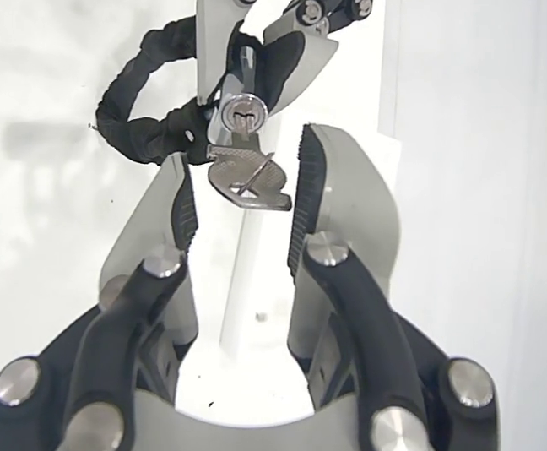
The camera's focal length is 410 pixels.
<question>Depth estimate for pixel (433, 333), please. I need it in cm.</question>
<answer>169.0 cm</answer>
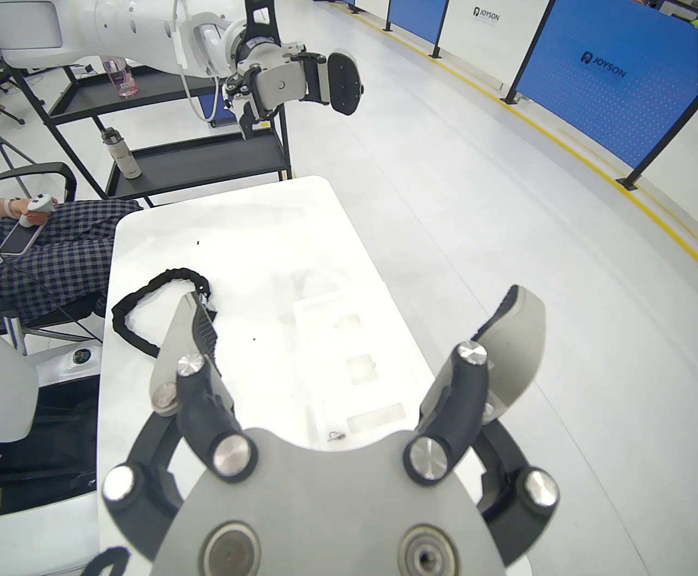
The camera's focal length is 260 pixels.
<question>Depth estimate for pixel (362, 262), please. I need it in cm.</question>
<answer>64.0 cm</answer>
